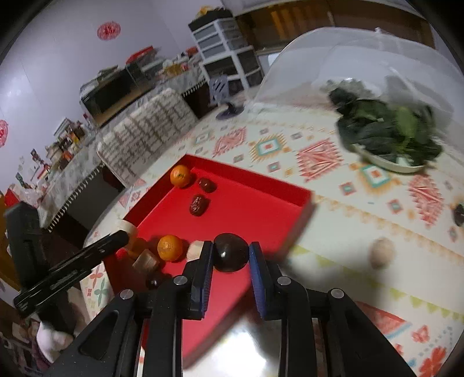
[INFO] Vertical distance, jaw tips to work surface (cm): 6.1
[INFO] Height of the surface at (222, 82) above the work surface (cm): 9.3
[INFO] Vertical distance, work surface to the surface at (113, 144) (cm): 7.9
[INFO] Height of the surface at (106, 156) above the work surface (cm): 6.4
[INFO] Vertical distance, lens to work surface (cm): 17.5
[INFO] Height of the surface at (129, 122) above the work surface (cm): 10.0
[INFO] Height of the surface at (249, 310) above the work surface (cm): 0.0
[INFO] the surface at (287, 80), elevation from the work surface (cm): 5.9
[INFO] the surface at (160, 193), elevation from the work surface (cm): 1.6
